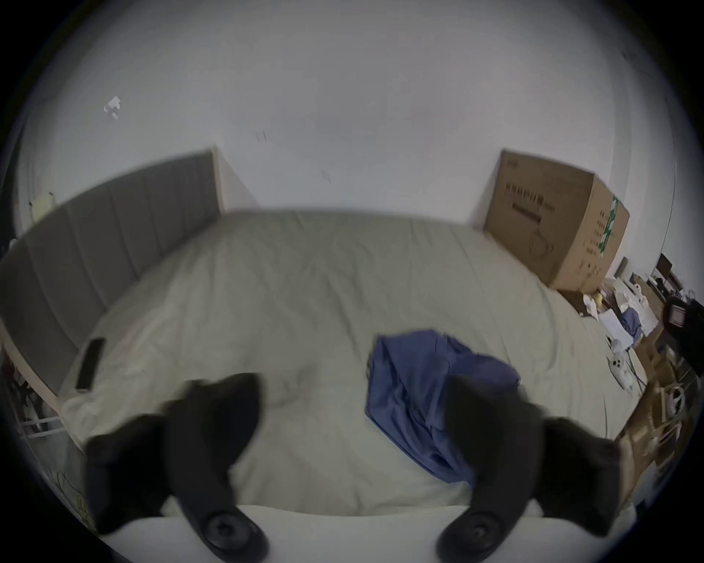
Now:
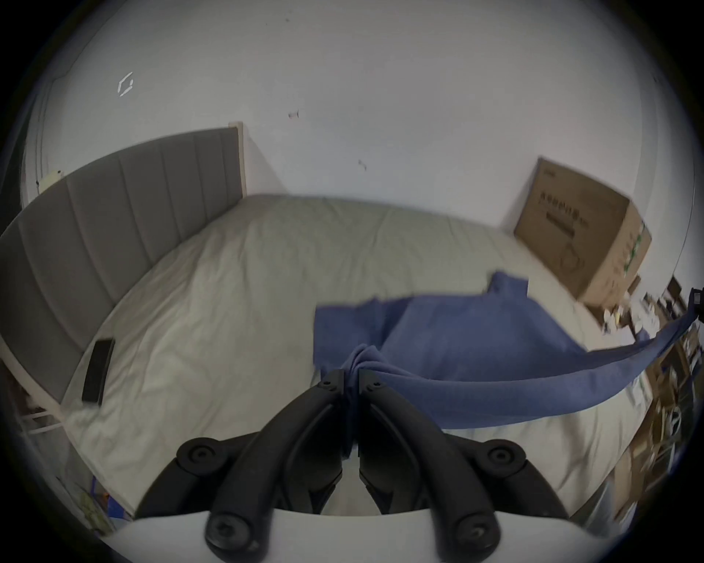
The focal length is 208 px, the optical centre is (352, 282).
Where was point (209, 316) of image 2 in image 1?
[181, 315]
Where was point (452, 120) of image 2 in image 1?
[408, 126]
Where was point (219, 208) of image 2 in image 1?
[197, 226]
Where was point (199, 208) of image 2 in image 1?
[178, 226]
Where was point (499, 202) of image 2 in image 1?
[464, 199]
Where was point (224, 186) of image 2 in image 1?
[201, 205]
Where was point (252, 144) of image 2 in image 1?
[226, 165]
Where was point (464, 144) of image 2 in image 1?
[422, 148]
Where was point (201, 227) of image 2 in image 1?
[181, 243]
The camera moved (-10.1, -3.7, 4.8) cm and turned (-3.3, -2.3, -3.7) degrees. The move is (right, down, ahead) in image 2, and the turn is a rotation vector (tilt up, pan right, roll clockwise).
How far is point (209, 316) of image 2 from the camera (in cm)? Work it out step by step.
Match in image 1: (181, 315)
Lens distortion: too large to triangulate
Estimated depth: about 32.8 cm
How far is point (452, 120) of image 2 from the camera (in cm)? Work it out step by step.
Match in image 1: (408, 126)
Lens distortion: too large to triangulate
Estimated depth: about 66.7 cm
